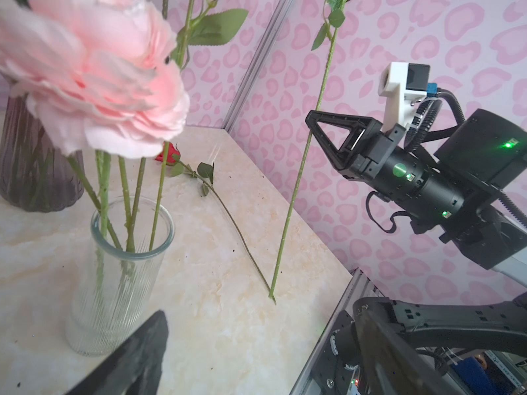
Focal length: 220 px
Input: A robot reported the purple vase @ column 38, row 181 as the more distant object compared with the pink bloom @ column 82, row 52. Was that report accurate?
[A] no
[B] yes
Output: B
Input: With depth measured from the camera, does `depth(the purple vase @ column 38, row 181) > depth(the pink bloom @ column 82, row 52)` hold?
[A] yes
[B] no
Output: A
